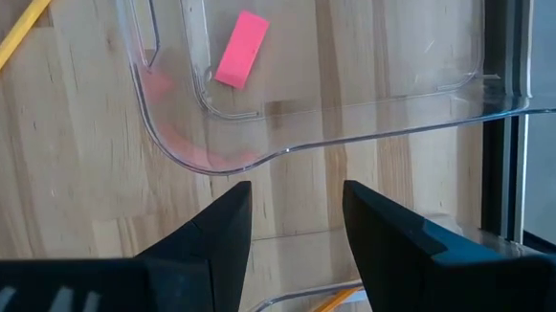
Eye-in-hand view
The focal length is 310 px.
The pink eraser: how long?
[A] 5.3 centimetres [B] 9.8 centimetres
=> [A]
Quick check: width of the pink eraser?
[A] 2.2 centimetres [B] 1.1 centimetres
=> [A]
